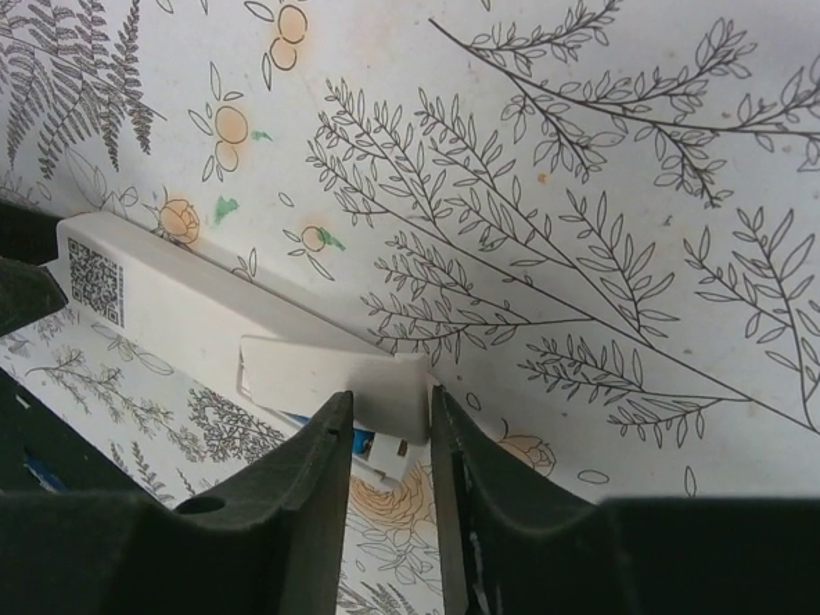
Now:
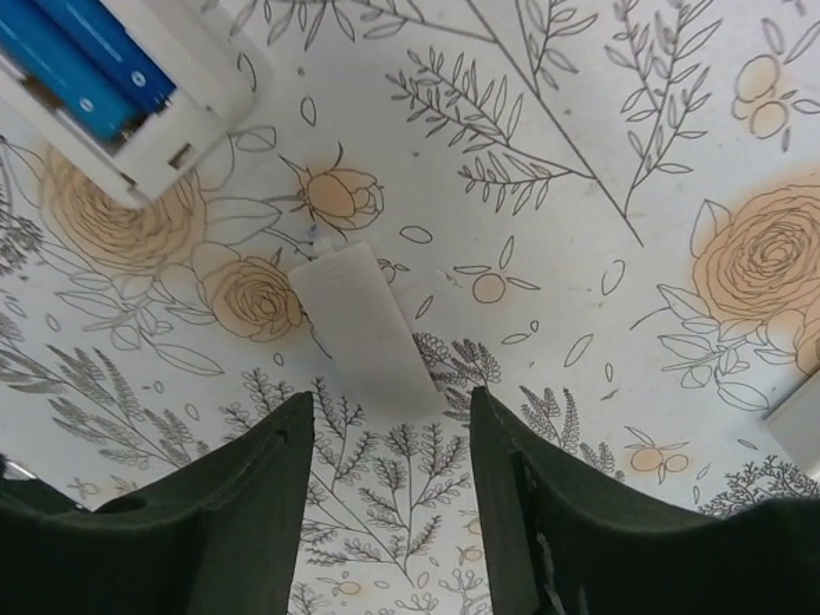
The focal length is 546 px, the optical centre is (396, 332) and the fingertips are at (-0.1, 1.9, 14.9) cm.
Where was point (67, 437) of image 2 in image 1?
out of view
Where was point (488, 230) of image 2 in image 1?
[660, 465]
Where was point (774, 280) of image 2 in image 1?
out of view
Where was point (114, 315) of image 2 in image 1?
[393, 558]
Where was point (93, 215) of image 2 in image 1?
[365, 491]
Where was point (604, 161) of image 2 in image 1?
[752, 383]
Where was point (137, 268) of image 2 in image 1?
[398, 524]
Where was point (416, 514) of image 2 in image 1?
out of view
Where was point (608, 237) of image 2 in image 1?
[804, 451]
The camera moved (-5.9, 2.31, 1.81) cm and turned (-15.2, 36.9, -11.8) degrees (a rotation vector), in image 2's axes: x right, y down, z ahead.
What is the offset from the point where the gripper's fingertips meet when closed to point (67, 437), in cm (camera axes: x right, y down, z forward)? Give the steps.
Match in image 1: out of view, so can't triangulate
Depth ≈ 18.1 cm
Right of the camera ≈ -11.1 cm
Down from the camera ≈ 3.5 cm
Offset = (right, down, depth) − fingertips = (-11.1, 3.5, 18.1) − (-0.1, 1.9, 14.9) = (-11.0, 1.6, 3.2) cm
Is that point where the fingertips would close? no
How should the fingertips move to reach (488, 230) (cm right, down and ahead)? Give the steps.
Match in image 1: (660, 465)
Lens distortion: small
Without the rotation = (660, 465) rotated by (15.2, -36.9, 11.8) degrees = (273, 320)
Shift in x = 273 − 488 = -215 px
Pixels from centre = 273 − 396 = -123 px
Depth = (focal length × move right − pixels from centre × move ahead) ÷ shift = (546 × (-5.9) − (-123) × 1.81) ÷ (-215) = (-3221.4 − (-222.63)) ÷ (-215) = -2998.77 ÷ (-215) = 13.9 cm
Right of the camera = (x − centre x) × depth ÷ focal length = (488 − 396) × 13.9 ÷ 546 = 2.3 cm
Down from the camera = (y − centre y) × depth ÷ focal length = (230 − 332) × 13.9 ÷ 546 = -2.6 cm
Offset = (right, down, depth) − fingertips = (2.3, -2.6, 13.9) − (-0.1, 1.9, 14.9) = (2.4, -4.5, -1.0) cm
Is that point where the fingertips would close? no
